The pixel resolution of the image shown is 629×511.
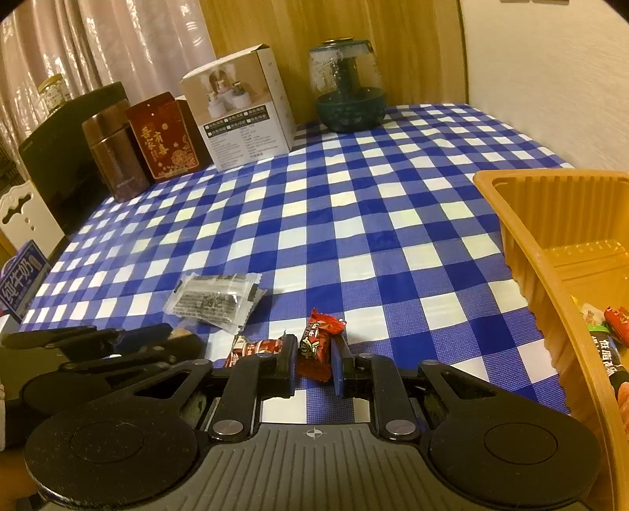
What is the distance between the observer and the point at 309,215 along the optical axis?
0.30 meters

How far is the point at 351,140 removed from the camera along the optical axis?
0.44 meters

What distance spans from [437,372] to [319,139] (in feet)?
1.52

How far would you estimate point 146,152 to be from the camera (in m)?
0.46

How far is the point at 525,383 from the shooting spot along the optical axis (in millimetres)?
133

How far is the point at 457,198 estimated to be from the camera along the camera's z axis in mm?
273

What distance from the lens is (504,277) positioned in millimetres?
191

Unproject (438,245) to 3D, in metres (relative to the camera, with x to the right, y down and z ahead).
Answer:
(0.105, -0.022, 0.232)

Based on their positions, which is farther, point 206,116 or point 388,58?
point 388,58

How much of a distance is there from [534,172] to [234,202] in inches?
13.22

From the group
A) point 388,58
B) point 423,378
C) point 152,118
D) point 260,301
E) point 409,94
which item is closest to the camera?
point 423,378

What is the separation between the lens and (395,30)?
41.3 centimetres

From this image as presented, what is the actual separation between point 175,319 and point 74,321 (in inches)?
6.54

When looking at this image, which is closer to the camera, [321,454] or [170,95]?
[321,454]

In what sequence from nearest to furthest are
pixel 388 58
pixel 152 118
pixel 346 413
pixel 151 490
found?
pixel 151 490, pixel 346 413, pixel 152 118, pixel 388 58

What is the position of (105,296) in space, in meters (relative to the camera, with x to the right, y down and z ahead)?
(-0.246, 0.029, 0.286)

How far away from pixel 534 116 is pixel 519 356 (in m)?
0.42

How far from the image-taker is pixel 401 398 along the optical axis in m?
0.07

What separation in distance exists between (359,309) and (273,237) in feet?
0.42

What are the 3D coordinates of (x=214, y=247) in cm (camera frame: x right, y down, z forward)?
(-10.5, -2.6, 30.4)

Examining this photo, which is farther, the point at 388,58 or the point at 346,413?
the point at 388,58

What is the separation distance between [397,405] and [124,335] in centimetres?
19.5

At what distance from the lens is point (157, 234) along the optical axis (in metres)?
0.36
